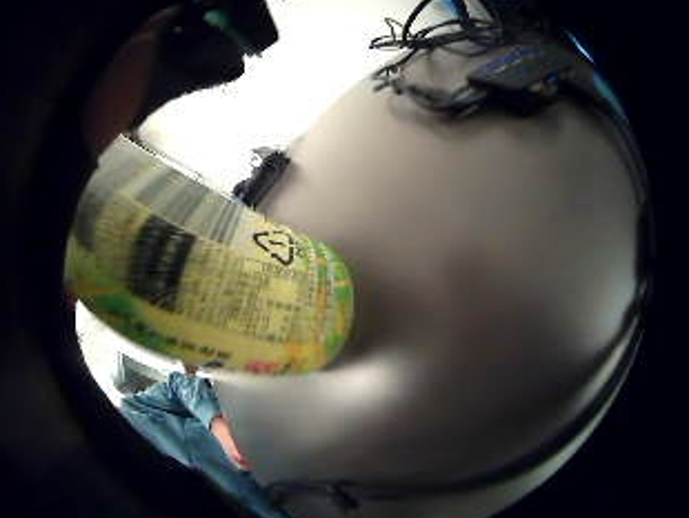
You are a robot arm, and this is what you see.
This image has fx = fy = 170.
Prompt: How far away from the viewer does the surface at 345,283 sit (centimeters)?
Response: 7.3 cm.

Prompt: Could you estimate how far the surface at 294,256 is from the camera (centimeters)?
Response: Depth: 6.1 cm.

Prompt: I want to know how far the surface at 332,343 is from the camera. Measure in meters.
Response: It's roughly 0.065 m from the lens.

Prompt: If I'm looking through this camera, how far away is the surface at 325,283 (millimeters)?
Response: Close to 66 mm.

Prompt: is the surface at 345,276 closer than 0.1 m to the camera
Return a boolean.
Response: True

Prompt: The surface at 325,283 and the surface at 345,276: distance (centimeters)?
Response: It's about 1.2 cm.

